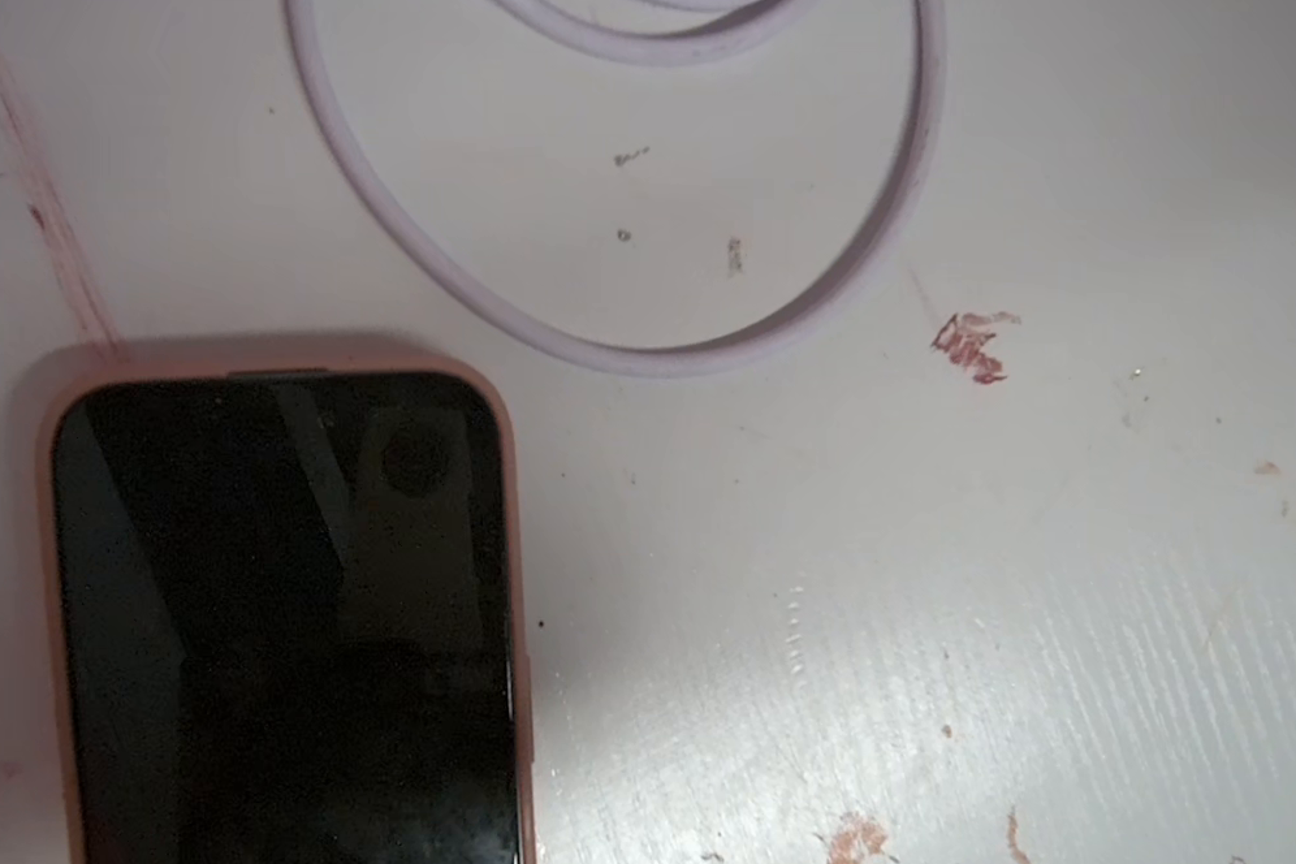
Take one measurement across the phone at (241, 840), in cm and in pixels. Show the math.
True size ≈ 7.4 cm
Endpoints: (80, 852), (528, 820)
Size in pixels = √((528 − 80)² + (852 − 820)²) = 449 px
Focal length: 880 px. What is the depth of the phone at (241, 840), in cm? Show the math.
Depth = focal length × true size ÷ size in pixels = 880 × 7.4 ÷ 449 = 14.5 cm
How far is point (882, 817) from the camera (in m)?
0.172
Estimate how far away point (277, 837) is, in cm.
14.7
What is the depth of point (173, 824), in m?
0.145
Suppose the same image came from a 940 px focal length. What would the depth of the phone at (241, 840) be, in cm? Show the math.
Depth = focal length × true size ÷ size in pixels = 940 × 7.4 ÷ 449 = 15.5 cm
